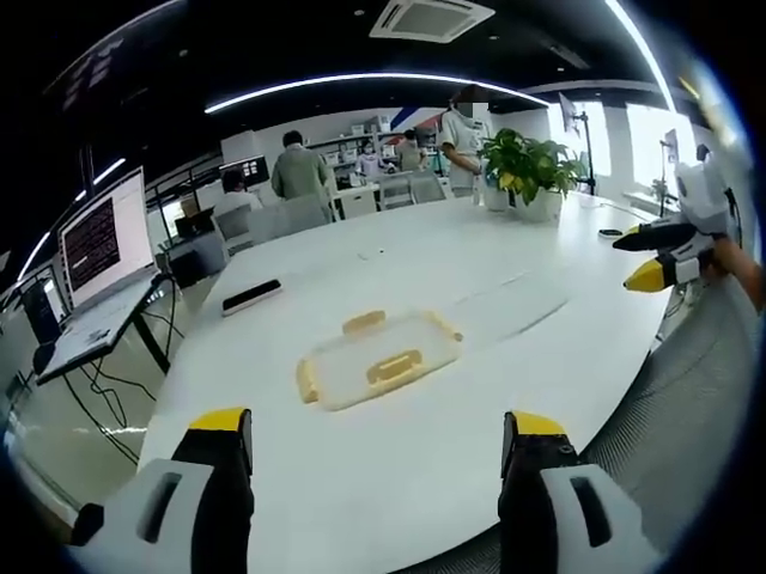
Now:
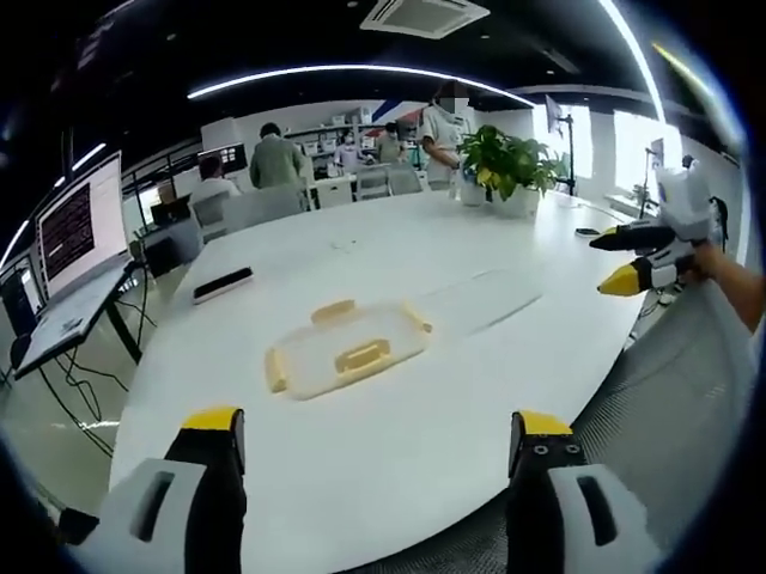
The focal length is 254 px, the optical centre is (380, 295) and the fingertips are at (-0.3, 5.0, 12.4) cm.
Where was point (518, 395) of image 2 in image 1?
[545, 401]
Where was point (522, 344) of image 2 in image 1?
[550, 351]
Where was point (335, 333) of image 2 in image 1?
[366, 343]
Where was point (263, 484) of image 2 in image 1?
[287, 493]
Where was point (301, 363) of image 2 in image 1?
[332, 374]
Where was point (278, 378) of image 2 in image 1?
[309, 389]
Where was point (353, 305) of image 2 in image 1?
[383, 316]
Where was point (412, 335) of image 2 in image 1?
[443, 344]
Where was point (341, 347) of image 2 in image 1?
[373, 358]
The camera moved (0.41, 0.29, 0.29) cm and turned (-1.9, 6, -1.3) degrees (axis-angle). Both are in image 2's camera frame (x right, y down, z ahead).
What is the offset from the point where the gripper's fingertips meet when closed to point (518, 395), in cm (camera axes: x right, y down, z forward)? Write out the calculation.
Same point in image 1: (545, 401)
Lens distortion: too large to triangulate
Estimated depth ≈ 21.3 cm
Right of the camera ≈ 13.9 cm
Down from the camera ≈ 10.0 cm
Offset = (right, down, depth) − fingertips = (13.9, 10.0, 21.3) − (-0.3, 5.0, 12.4) = (14.2, 5.0, 8.9) cm
Between the fingers? no
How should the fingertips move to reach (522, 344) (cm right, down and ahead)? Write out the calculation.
Same point in image 1: (550, 351)
Lens distortion: too large to triangulate
Estimated depth ≈ 27.2 cm
Right of the camera ≈ 17.4 cm
Down from the camera ≈ 6.1 cm
Offset = (right, down, depth) − fingertips = (17.4, 6.1, 27.2) − (-0.3, 5.0, 12.4) = (17.7, 1.1, 14.8) cm
Between the fingers? no
